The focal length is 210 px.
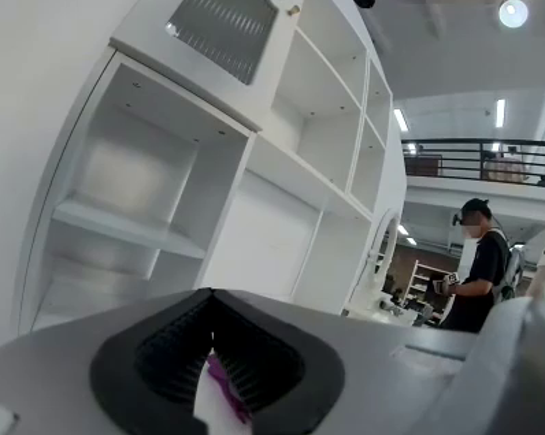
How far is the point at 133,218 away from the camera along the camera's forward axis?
352 millimetres

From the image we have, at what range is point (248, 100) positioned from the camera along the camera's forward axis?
32.7 cm

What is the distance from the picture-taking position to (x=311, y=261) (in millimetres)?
991

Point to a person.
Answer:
(481, 263)

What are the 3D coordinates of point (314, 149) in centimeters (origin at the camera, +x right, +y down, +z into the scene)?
(16.3, -24.8, 76.6)

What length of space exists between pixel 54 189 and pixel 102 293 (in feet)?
1.204

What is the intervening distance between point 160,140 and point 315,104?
0.559 m

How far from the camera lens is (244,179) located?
26.47 inches

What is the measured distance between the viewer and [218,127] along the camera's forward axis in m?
0.352

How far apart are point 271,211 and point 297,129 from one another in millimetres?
344

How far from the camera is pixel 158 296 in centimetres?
42.9

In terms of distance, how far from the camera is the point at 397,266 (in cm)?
753.9

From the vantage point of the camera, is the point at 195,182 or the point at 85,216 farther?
the point at 195,182

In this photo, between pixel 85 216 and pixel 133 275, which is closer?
pixel 85 216

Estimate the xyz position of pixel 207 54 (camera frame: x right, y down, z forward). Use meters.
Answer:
(-0.089, -0.260, 0.256)

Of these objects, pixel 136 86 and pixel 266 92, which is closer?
pixel 136 86

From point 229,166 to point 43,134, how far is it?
1.442ft

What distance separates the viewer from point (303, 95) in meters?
0.666
